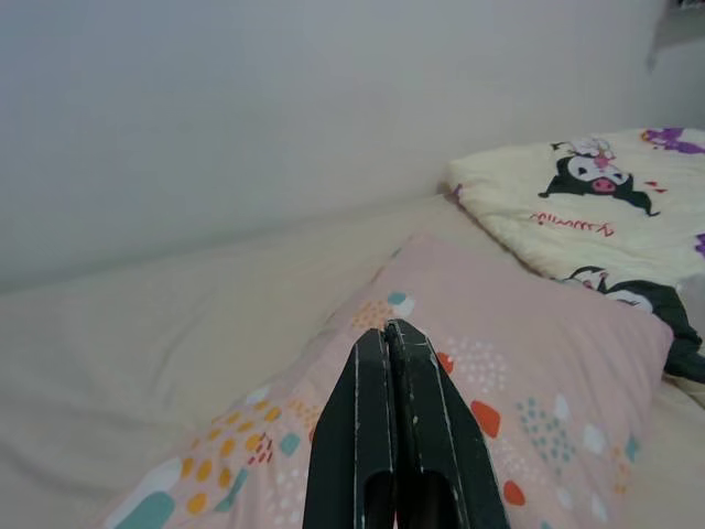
> What's the distance to the pillow near (518,376) from the camera position? Roughly is fine. Write numbers in words.
forty-five centimetres
> Which one is closer to the lens, the point at (588,431) or the point at (140,379), in this image?
the point at (588,431)
> Depth to the point at (572,200), please. Roughly is fine. Write numbers in words.
ninety centimetres
> How far away does the point at (326,413) sit from the point where this was shot? Roughly is fine. Write numbers in words.
eight centimetres
> which one is more distant the point at (481,358) or the point at (69,410)
the point at (69,410)
> how far is the pillow near (518,376) from the point at (572,200) in real life
Roughly is fine. Write numbers in words.
fifty-eight centimetres
> the depth at the point at (234,293)? Roughly is fine. Write numbers in words.
seventy-seven centimetres
